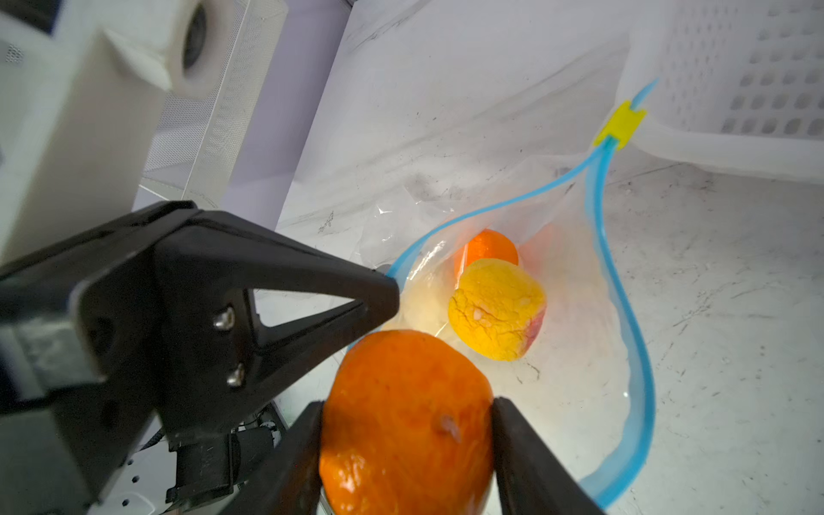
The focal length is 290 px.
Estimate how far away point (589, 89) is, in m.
0.27
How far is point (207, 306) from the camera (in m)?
0.09
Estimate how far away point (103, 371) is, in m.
0.06
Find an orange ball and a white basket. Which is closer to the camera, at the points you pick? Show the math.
Orange ball: at (407, 422), depth ≈ 7.7 cm
White basket: at (734, 56), depth ≈ 20.4 cm
Compare the depths: 7.7 < 20.4
Closer: orange ball
